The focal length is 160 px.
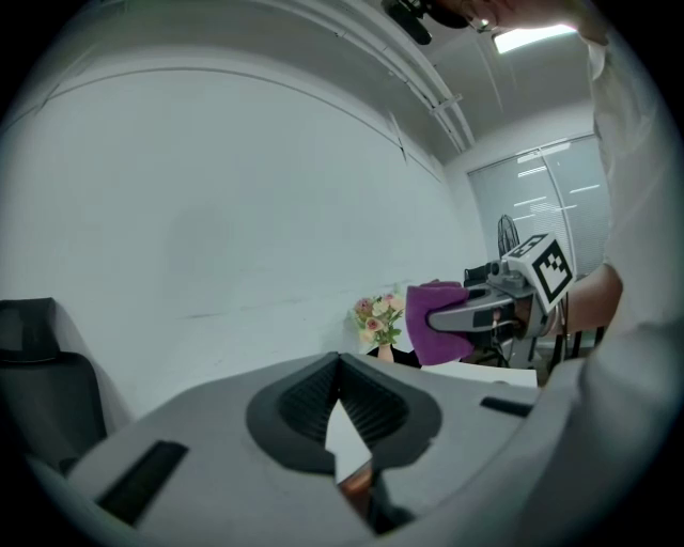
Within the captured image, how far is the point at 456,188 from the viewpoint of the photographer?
73.46 inches

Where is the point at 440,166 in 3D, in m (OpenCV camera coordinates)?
(1.439, -1.584, 1.893)

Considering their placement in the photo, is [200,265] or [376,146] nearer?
[200,265]

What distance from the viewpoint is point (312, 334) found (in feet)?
1.667

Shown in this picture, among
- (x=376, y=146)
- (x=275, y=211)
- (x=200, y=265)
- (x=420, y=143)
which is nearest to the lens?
(x=200, y=265)

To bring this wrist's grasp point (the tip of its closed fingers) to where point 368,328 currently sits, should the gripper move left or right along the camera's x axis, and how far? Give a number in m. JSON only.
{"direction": "right", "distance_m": 0.059}

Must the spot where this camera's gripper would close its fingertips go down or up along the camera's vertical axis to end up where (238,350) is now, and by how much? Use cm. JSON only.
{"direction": "down", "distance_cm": 15.9}

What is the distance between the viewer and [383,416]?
6.1cm

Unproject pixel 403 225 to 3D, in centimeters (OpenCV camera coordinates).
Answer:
(36.7, -29.0, 92.1)

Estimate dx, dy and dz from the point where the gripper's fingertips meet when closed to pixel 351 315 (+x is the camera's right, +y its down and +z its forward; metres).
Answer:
(0.024, 0.110, 0.502)

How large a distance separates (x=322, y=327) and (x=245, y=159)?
0.627m

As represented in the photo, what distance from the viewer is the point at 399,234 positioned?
0.882 m

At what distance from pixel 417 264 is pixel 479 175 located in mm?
2016

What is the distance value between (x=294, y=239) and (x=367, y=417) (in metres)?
0.503

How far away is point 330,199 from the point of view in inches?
24.15

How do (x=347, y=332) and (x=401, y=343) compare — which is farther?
(x=401, y=343)

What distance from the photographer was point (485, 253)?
1.749 m

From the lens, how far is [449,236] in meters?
1.502

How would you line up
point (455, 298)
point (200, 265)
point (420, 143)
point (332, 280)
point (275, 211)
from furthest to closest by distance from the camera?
1. point (420, 143)
2. point (332, 280)
3. point (275, 211)
4. point (200, 265)
5. point (455, 298)

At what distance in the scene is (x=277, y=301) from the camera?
0.453m

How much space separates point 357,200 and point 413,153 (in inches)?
46.50

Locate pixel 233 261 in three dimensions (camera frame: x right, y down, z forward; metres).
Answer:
(-0.298, -0.034, 0.391)

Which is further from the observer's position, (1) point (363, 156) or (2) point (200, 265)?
(1) point (363, 156)

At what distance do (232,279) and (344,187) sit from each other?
576 millimetres

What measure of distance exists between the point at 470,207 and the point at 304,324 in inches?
98.77

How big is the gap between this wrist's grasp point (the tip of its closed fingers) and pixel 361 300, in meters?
0.370

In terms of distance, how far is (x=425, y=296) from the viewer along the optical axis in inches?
6.79
